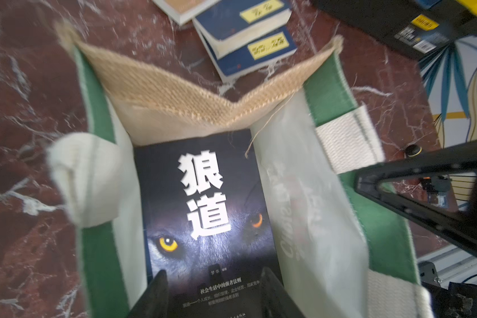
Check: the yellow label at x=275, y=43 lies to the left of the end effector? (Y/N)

N

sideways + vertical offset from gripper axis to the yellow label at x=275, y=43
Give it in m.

right 0.128 m and up 0.128 m

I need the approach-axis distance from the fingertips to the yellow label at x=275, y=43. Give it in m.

0.397 m

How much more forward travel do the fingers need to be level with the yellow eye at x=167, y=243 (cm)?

9.5 cm

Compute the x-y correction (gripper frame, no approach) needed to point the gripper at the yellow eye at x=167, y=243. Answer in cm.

left 5.2 cm and down 8.0 cm

